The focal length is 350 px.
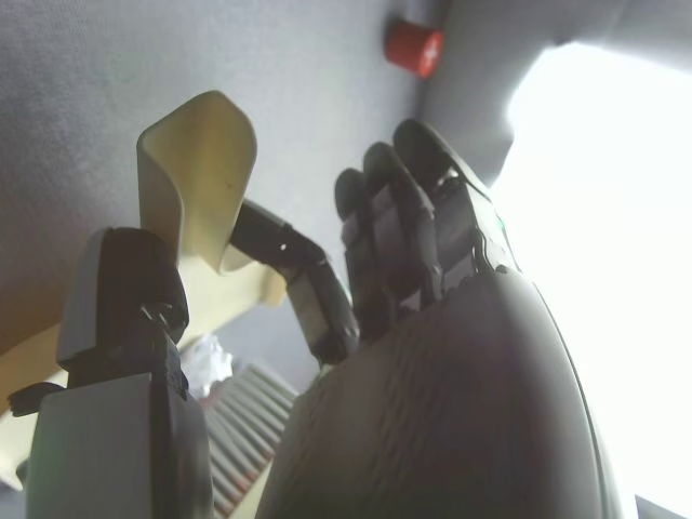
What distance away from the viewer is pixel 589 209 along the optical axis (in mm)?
338

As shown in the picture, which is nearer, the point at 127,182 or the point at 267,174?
the point at 127,182

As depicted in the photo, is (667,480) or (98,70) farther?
(667,480)

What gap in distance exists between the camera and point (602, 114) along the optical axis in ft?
0.911

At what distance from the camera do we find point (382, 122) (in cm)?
30.8

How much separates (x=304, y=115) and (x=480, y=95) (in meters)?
0.182

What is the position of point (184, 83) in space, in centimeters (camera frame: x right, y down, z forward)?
(-7.7, -7.9, 14.6)

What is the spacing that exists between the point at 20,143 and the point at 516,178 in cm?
35.8

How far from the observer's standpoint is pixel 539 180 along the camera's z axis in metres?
0.344

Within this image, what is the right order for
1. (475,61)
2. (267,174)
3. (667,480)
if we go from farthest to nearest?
1. (667,480)
2. (475,61)
3. (267,174)

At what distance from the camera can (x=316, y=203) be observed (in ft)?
0.951

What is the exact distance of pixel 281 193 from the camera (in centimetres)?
24.3

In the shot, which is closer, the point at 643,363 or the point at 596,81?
the point at 596,81

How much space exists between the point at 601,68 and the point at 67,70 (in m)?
0.316

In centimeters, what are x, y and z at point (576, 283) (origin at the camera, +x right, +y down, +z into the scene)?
(23.4, 0.9, 40.2)

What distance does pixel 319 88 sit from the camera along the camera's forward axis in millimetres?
219

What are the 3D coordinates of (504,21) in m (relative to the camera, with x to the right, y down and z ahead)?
(0.105, -0.200, 0.275)

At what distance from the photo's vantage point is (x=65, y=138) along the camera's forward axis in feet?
0.391

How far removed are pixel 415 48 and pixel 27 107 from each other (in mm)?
224

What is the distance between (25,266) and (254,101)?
0.122 meters

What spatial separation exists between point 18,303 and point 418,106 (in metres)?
0.331

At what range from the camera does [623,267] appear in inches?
14.20

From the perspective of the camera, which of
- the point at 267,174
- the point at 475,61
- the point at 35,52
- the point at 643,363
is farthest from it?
the point at 643,363
